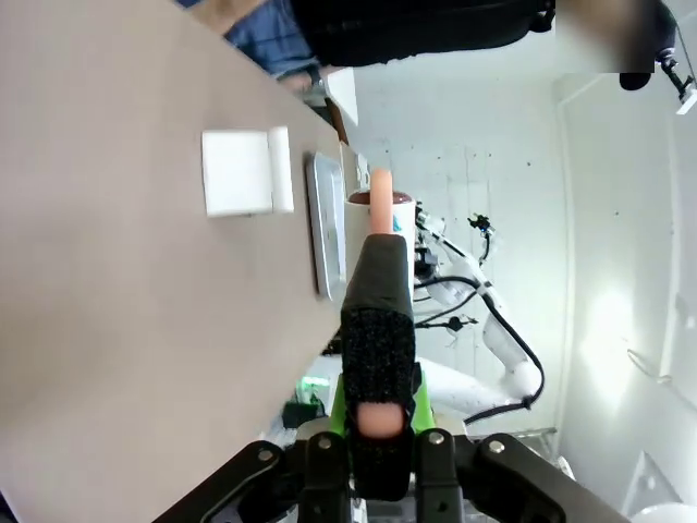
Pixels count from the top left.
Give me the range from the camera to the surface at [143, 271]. 0.3 meters from the camera.
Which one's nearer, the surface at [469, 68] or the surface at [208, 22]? Pretty sure it's the surface at [208, 22].
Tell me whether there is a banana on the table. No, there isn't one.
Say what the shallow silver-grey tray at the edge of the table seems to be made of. It seems to be made of metal.
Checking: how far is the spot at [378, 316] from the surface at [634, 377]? About 3.0 meters apart.
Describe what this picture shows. A sideways view past a gripper shows a light brown table with a white object and a silver-grey tray on it, with a white robot arm and a person in dark clothing in a white-walled room.
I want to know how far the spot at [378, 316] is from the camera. 0.1 meters or so.
